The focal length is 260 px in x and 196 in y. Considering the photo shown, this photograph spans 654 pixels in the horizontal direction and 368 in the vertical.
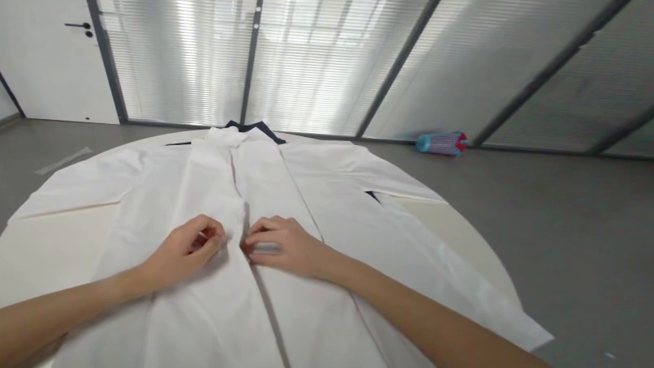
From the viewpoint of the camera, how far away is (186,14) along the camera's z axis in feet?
8.746

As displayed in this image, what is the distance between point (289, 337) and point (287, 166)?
0.402 meters

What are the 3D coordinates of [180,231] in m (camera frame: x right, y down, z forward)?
(-0.175, 0.083, 0.288)

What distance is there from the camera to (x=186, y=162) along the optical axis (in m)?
0.495

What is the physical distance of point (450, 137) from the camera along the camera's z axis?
2718 mm

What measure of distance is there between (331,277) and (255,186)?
0.805 feet

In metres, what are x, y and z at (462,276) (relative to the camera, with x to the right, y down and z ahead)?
(0.174, 0.170, 0.471)

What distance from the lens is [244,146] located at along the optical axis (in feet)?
1.955

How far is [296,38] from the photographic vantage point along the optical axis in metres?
5.985

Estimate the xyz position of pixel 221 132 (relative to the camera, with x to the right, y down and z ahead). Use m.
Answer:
(-0.258, -0.172, 0.606)

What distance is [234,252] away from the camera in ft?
1.061

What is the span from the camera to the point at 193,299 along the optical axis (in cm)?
28.5

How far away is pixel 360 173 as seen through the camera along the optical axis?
25.56 inches

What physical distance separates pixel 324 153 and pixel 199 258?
468mm

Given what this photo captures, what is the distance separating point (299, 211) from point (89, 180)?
422 mm

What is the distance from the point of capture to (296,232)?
1.129 ft
